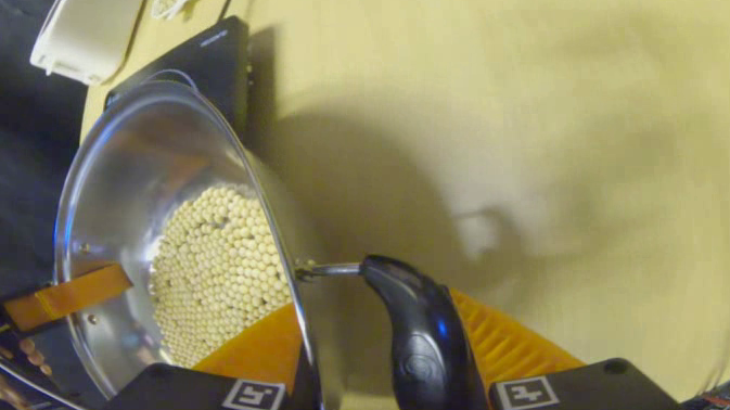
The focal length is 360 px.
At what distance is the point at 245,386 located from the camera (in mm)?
74

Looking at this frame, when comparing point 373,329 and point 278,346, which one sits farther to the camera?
point 373,329

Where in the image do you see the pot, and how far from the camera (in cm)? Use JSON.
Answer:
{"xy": [149, 167], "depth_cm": 22.1}

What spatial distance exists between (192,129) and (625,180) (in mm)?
282

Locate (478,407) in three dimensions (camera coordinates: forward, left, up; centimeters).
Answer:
(7.0, -2.6, -5.9)

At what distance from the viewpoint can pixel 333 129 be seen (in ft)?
0.930

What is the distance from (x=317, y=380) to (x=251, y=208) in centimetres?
14.4

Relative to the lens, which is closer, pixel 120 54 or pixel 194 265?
pixel 194 265

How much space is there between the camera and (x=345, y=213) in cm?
27.7

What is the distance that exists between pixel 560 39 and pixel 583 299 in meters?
0.217

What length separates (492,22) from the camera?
224 mm

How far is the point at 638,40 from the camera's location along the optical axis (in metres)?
0.175

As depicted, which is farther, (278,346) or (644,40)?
(644,40)

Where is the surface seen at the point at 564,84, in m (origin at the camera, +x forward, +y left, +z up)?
(0.202, -0.141, 0.092)

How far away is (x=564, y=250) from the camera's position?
20.7 cm

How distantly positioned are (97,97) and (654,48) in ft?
2.768

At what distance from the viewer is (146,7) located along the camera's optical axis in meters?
0.449

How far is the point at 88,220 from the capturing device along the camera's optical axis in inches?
9.07
